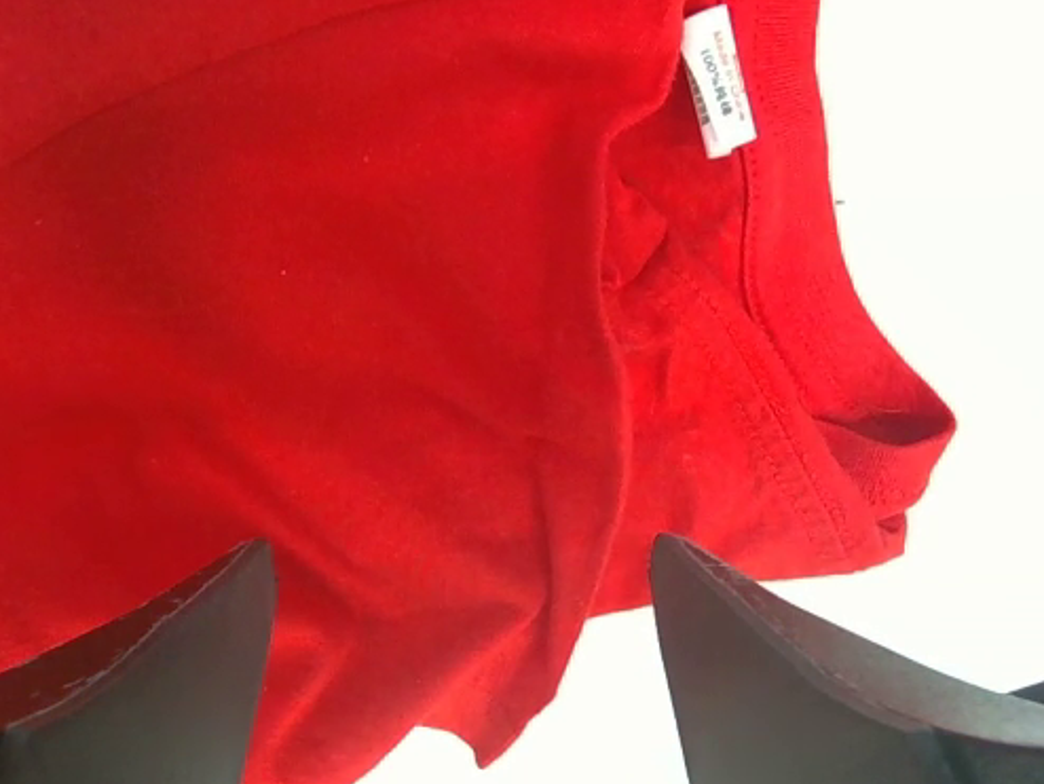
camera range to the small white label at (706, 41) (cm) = 15.5
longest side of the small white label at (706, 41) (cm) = 2.6
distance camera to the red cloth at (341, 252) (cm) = 16.6
